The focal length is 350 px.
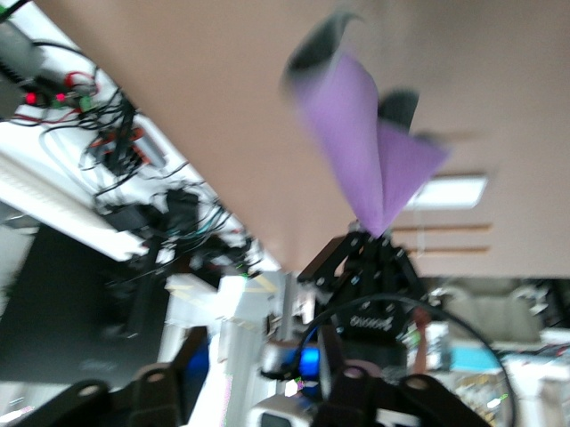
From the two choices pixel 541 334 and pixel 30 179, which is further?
pixel 541 334

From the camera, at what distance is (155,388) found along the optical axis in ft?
0.353

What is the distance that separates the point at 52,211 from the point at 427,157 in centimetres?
98.9

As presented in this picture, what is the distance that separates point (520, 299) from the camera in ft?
5.823

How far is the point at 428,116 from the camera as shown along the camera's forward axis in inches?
20.50

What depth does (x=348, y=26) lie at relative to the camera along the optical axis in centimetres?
40.5

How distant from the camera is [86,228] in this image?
1012 mm

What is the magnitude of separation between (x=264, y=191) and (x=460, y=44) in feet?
1.523

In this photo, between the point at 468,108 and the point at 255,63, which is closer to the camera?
the point at 255,63

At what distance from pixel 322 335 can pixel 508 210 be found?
2.484 feet

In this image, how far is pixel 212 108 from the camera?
549 millimetres

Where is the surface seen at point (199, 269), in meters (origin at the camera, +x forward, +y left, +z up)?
(1.124, 0.287, -0.180)

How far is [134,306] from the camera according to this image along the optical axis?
873 mm

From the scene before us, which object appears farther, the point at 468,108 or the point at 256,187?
the point at 256,187

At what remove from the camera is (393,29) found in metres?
0.403

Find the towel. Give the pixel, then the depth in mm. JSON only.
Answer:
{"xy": [364, 143], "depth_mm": 283}

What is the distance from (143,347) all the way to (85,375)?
0.193 m

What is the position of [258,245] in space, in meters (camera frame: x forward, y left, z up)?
(1.052, 0.086, -0.092)
